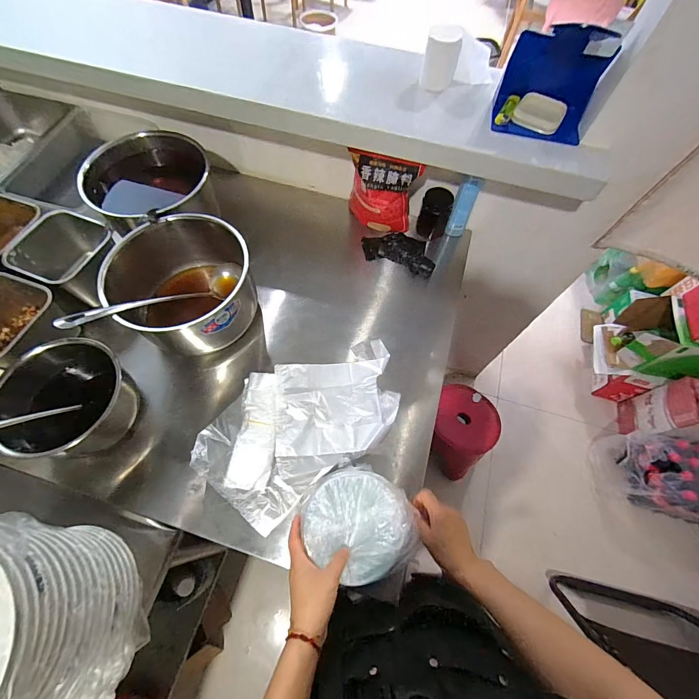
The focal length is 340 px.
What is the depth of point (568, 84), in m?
0.542
